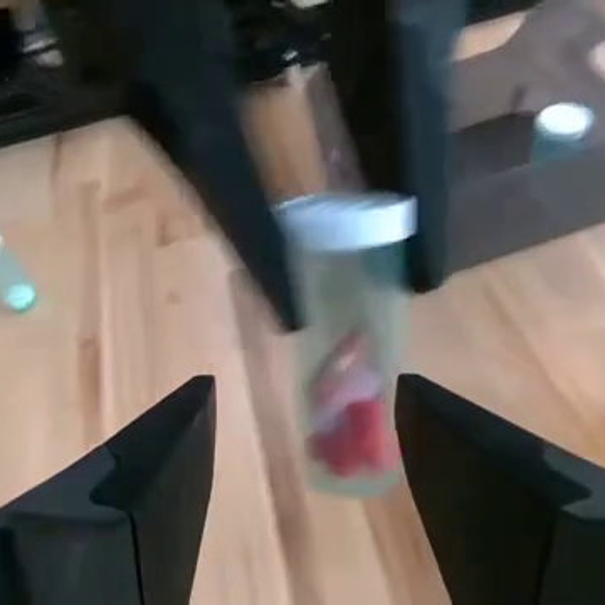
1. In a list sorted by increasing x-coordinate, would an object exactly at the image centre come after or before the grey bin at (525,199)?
before
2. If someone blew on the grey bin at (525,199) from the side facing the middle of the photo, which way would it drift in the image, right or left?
right
